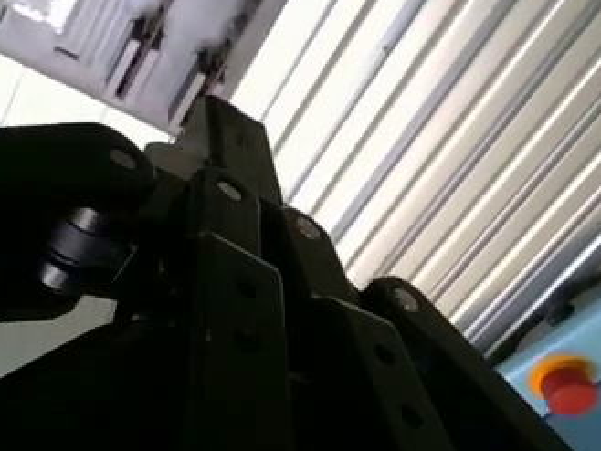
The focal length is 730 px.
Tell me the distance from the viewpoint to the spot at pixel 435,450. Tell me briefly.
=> 83 millimeters or so.
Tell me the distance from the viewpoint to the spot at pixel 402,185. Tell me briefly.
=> 422 millimeters or so.
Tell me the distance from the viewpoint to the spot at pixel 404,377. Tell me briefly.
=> 94 millimeters or so.
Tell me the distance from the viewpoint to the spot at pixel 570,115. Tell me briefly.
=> 407 millimeters or so.
